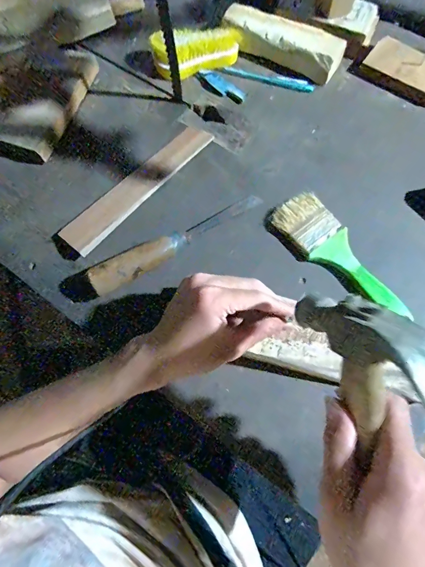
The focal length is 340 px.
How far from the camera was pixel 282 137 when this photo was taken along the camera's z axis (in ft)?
1.498

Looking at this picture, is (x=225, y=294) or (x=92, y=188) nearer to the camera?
(x=225, y=294)

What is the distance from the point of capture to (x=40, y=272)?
0.398m

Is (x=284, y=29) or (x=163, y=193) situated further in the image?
(x=284, y=29)

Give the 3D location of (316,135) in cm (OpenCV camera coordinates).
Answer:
(13.9, -19.8, 45.6)

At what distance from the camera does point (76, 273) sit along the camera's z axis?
39.6cm

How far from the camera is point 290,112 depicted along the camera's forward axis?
46.6 centimetres

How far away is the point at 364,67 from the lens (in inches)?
19.30

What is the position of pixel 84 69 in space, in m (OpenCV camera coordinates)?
(-0.178, -0.297, 0.472)

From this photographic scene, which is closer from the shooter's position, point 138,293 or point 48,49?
point 138,293

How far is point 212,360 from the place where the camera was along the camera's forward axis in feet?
1.011

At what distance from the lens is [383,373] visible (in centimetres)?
20.3

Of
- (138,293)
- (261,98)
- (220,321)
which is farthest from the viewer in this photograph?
(261,98)

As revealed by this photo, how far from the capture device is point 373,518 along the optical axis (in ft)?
0.677

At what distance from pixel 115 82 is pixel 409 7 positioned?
475mm

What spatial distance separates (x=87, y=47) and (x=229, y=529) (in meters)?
0.649

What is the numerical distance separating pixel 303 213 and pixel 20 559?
413 mm

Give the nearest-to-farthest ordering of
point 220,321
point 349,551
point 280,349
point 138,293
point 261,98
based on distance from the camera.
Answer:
point 349,551 → point 220,321 → point 280,349 → point 138,293 → point 261,98

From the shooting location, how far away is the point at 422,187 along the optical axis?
0.438 meters

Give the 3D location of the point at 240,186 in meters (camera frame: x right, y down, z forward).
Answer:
(0.035, -0.122, 0.427)

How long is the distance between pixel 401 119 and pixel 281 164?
0.183 metres

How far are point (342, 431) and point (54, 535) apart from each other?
260 mm

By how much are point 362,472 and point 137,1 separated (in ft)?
2.172
